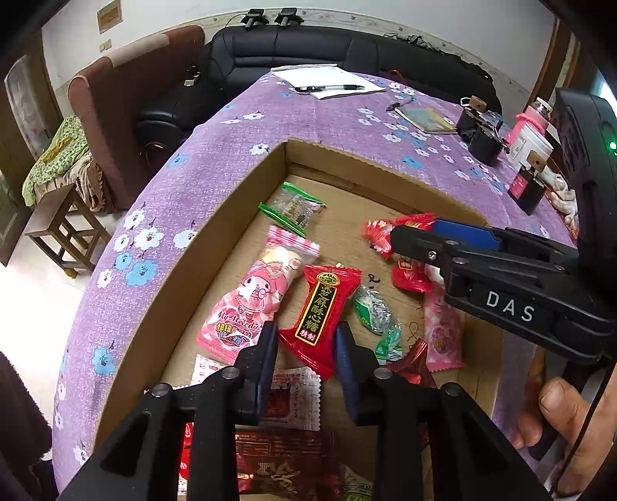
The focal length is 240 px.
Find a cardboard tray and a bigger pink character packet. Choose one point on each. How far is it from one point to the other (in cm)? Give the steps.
Cardboard tray: at (358, 190), depth: about 20.7 cm
Bigger pink character packet: at (232, 327), depth: about 12.7 cm
Offset across the image: about 13.9 cm
Depth offset = 20.7 - 12.7 = 8.0 cm
Distance = sqrt(offset across the image^2 + depth offset^2) = sqrt(13.9^2 + 8.0^2) = 16.0 cm
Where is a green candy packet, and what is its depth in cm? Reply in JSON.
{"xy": [292, 209], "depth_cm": 16.7}
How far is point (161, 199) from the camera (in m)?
0.183
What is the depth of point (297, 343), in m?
0.127
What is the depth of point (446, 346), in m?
0.132
